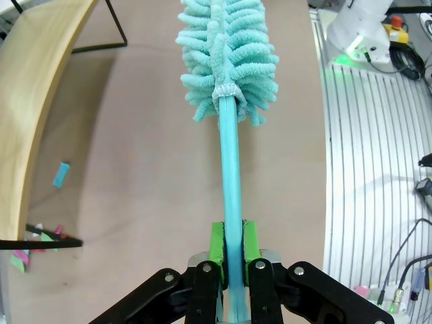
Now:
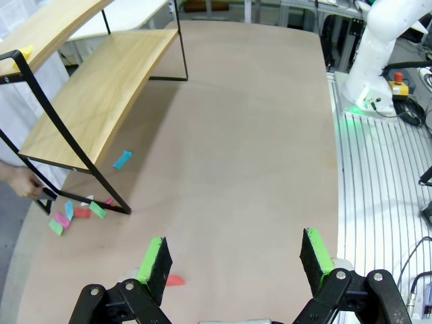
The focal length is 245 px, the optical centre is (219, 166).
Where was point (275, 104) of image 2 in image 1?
hidden
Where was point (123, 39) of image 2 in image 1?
[35, 18]
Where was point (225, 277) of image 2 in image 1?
hidden
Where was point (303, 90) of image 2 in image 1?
[282, 45]
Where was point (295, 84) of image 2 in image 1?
[270, 37]
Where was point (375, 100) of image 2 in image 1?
[369, 50]
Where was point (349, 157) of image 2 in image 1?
[338, 122]
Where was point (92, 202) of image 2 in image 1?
[42, 232]
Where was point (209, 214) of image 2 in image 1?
[170, 240]
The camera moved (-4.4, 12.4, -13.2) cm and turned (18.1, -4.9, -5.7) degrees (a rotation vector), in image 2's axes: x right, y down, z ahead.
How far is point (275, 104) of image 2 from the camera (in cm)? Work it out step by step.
Same point in image 1: hidden, so can't triangulate
Estimated depth ≈ 58.7 cm
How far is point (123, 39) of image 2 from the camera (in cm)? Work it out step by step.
Same point in image 1: (35, 18)
Lens distortion: too large to triangulate
Estimated depth ≈ 51.6 cm
